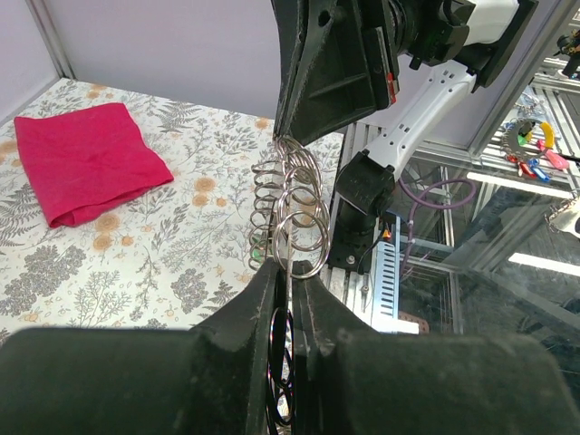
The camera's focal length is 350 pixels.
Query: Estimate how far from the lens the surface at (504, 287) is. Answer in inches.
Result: around 23.4in
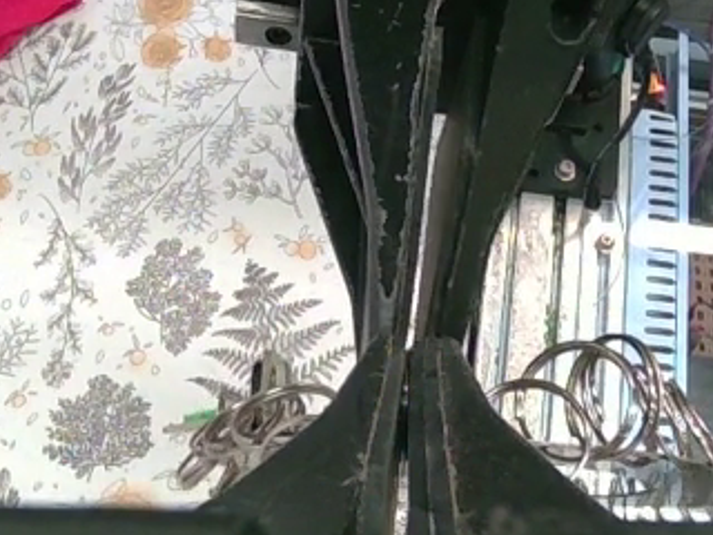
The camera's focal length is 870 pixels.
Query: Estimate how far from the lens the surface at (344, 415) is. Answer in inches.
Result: around 4.1in
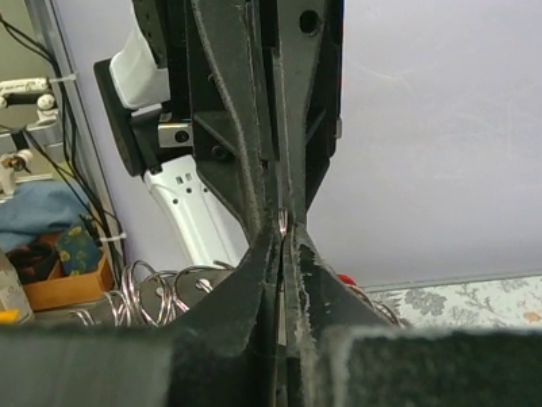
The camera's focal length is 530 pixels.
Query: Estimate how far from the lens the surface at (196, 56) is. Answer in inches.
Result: around 7.9in
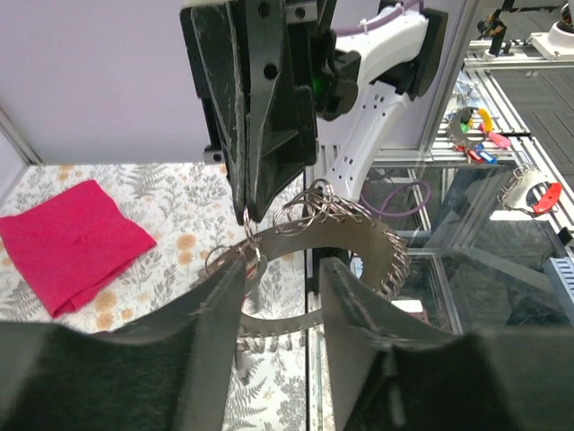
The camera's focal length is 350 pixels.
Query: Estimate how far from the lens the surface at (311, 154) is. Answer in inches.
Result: around 9.0in
